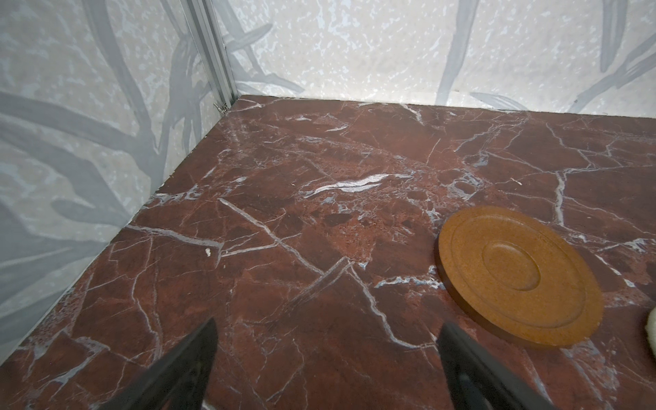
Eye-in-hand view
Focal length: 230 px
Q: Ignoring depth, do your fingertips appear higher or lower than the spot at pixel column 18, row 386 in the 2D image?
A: In the 2D image, the fingertips appear higher than the spot at pixel column 18, row 386.
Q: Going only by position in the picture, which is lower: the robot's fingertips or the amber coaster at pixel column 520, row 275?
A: In the picture, the robot's fingertips appear lower than the amber coaster at pixel column 520, row 275.
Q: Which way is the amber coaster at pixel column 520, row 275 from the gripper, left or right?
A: Confirmed: right.
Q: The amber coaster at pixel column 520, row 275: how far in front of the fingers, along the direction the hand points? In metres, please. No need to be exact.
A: 0.07m forward.
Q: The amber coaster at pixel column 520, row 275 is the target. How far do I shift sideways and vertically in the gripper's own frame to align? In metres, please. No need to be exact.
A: Shift 0.15m right and 0.04m down.
